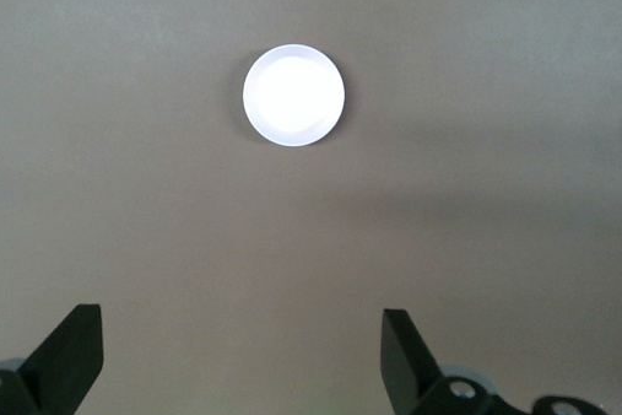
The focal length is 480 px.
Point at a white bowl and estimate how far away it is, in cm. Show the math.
Location: (293, 95)
Edge pixels: (243, 95), (345, 95)
Size in pixels = 345 - 243 = 102 px
Real size ~ 12.5 cm
Distance = focal length * real size / size in pixels = 480 * 12.5 / 102 = 58.8 cm
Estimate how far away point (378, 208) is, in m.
0.628
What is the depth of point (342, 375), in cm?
67.3
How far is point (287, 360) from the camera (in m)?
0.674
